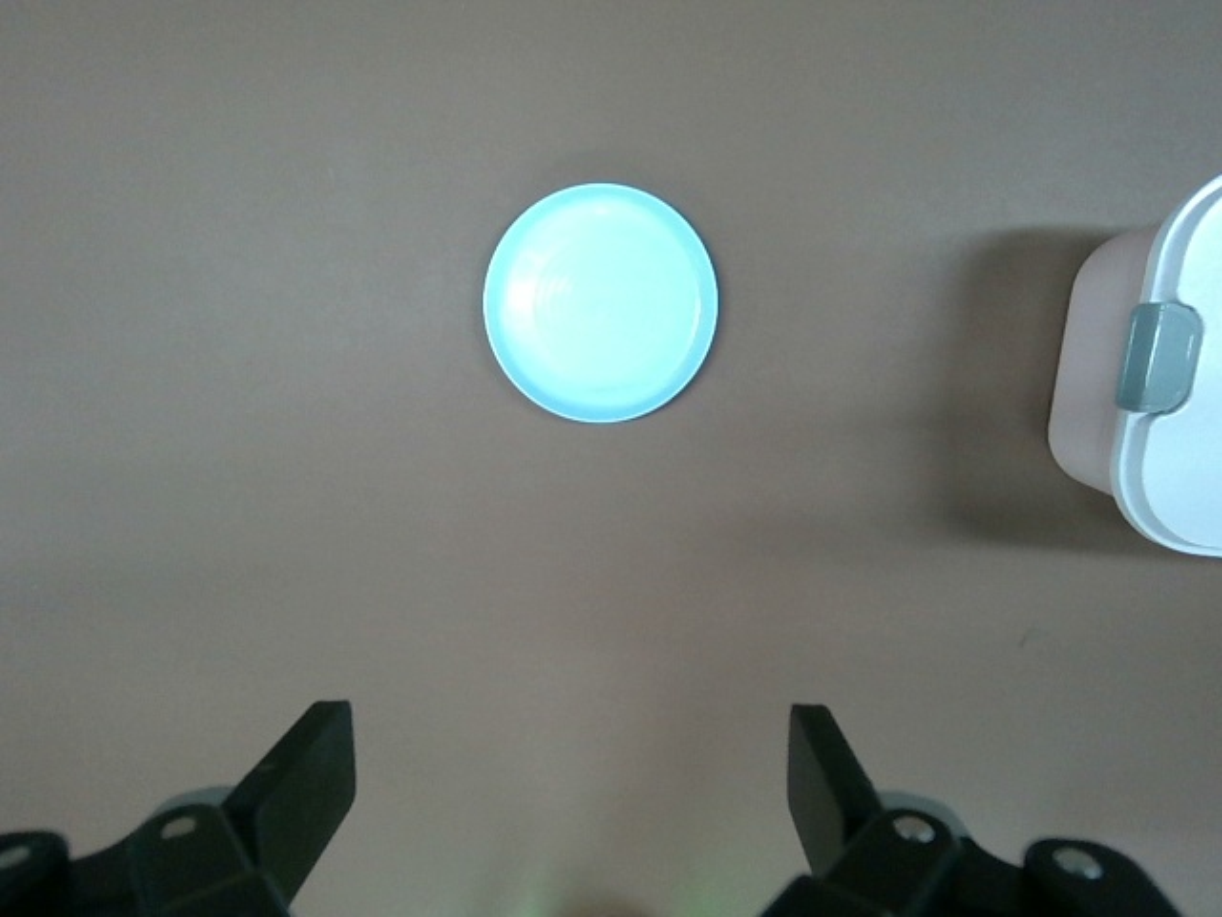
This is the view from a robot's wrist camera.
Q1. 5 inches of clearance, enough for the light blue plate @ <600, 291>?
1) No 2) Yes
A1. 1) No

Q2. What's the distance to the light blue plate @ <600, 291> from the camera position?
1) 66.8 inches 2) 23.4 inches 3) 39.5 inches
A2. 2) 23.4 inches

